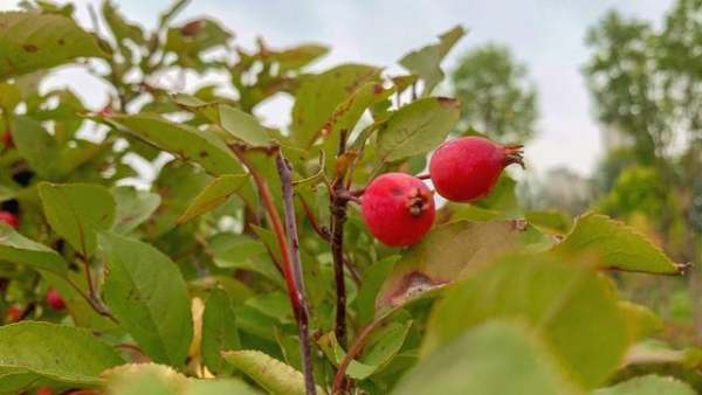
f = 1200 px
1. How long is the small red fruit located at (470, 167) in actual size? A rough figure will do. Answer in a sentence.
The longest side of the small red fruit located at (470, 167) is approximately 22 mm.
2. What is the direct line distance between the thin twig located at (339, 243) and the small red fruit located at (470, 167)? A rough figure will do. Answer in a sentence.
Between the thin twig located at (339, 243) and the small red fruit located at (470, 167), the distance is 37 mm.
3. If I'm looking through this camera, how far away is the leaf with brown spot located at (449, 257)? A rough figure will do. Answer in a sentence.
From the lens, the leaf with brown spot located at (449, 257) is about 278 mm away.
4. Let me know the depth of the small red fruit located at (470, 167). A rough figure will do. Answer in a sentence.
Relative to the camera, the small red fruit located at (470, 167) sits at a depth of 280 mm.
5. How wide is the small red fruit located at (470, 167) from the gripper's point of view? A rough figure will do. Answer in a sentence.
The real width of the small red fruit located at (470, 167) is roughly 14 mm.
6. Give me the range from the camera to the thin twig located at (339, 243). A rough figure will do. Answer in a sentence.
Seen from the camera, the thin twig located at (339, 243) lies at a depth of 291 mm.
